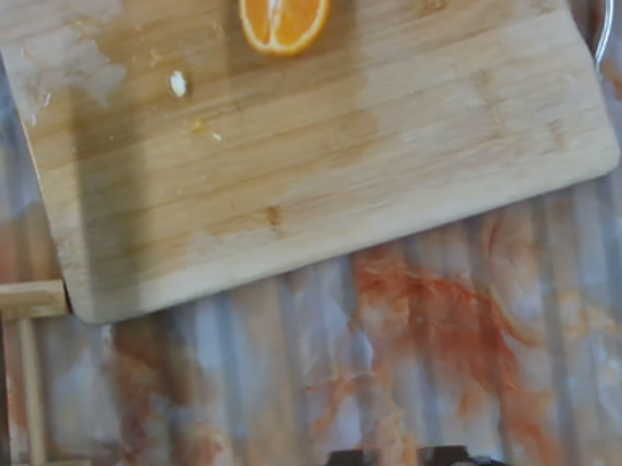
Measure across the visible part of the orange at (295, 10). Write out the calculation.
Actual size ≈ 4.9 cm
Opposite edges: (240, 10), (328, 10)
Size in pixels = 328 − 240 = 88 px
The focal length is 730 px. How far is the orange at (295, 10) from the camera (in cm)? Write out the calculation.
Distance = focal length × actual size ÷ size in pixels = 730 × 4.9 ÷ 88 = 40.6 cm
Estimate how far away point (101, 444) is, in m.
0.46
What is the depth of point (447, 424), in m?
0.44
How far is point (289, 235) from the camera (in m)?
0.43
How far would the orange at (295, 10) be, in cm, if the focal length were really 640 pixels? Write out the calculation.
Distance = focal length × actual size ÷ size in pixels = 640 × 4.9 ÷ 88 = 35.6 cm
